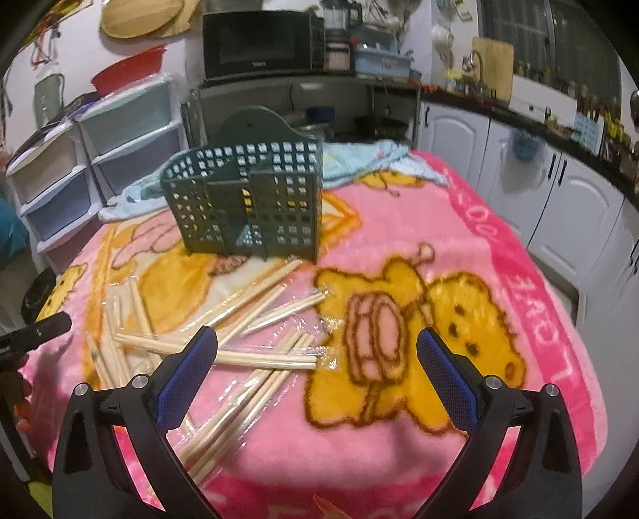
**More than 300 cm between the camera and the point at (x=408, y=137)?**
No.

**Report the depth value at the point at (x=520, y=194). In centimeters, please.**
The point at (x=520, y=194) sits 87.5 cm from the camera.

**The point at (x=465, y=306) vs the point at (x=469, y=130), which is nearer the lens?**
For the point at (x=465, y=306) versus the point at (x=469, y=130), closer to the camera is the point at (x=465, y=306).

